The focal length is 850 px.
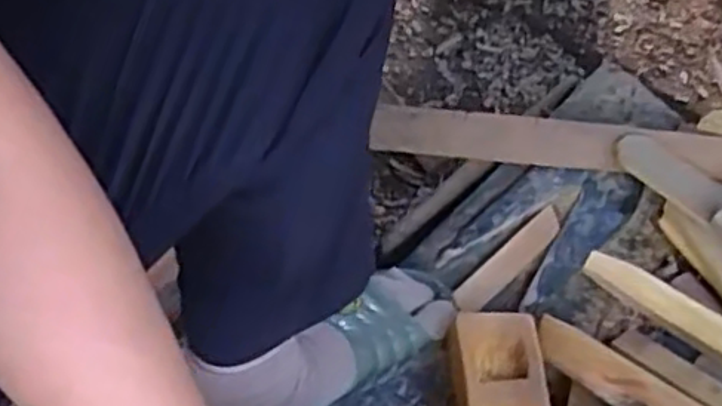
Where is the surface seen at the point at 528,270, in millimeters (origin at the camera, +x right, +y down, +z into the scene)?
(153, 61, 764)

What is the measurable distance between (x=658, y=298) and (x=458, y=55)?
114.4 cm

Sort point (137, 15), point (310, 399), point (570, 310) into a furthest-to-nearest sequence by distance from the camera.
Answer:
1. point (570, 310)
2. point (310, 399)
3. point (137, 15)

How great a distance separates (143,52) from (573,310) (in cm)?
51.0

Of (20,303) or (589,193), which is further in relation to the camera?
(589,193)

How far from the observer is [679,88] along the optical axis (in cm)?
166.7

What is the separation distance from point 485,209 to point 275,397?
0.29 meters

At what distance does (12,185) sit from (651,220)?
64.5cm

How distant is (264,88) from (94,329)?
0.12 metres

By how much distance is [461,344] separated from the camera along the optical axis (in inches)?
26.53

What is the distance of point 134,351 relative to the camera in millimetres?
327

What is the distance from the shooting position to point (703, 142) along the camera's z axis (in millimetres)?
793

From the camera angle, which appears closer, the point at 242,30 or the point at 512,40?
the point at 242,30

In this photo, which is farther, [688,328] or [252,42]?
[688,328]

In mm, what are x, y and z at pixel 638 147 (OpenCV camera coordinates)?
(268, -53, 796)

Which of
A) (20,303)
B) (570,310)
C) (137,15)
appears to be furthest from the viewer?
(570,310)

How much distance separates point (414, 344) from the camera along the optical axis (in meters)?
0.69

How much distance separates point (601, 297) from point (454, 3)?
1201 mm

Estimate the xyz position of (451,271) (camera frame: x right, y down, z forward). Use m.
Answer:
(0.083, 0.062, 0.767)

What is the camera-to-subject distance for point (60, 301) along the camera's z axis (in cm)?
30.9

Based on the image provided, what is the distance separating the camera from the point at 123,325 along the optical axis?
323 mm

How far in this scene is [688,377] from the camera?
67.4 centimetres

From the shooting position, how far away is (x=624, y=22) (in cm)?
177.3
